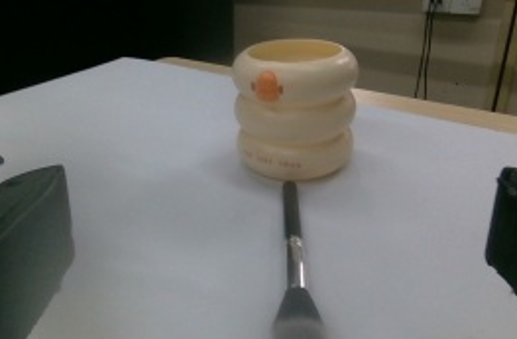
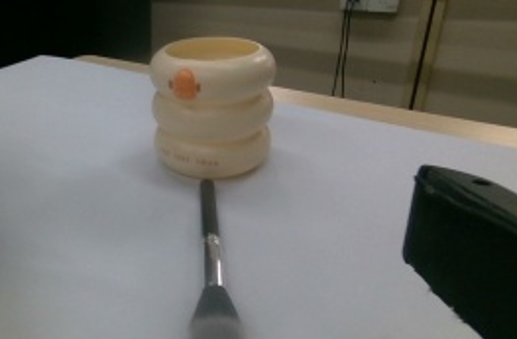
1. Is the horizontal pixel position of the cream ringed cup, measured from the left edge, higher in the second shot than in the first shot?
no
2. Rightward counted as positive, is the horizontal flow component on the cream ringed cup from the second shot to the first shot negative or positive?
positive
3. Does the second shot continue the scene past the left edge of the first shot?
no
